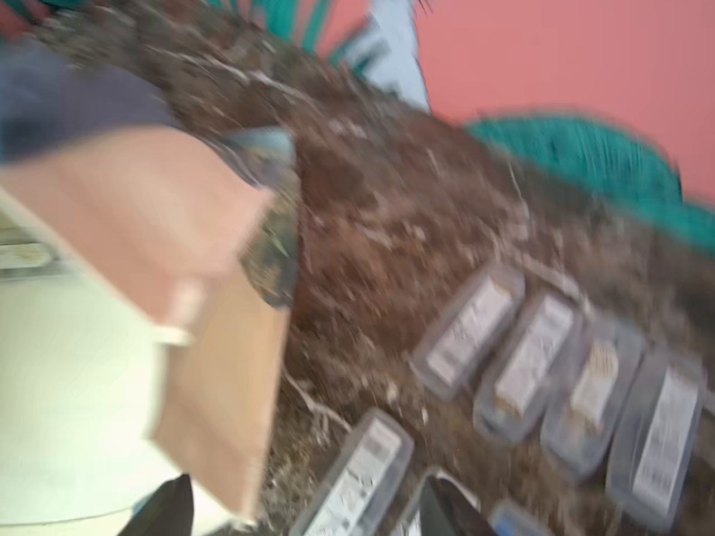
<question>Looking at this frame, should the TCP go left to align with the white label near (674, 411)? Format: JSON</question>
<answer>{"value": false}</answer>
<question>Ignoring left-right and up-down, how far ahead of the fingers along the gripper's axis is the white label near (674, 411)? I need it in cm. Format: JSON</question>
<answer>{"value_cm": 17.6}</answer>
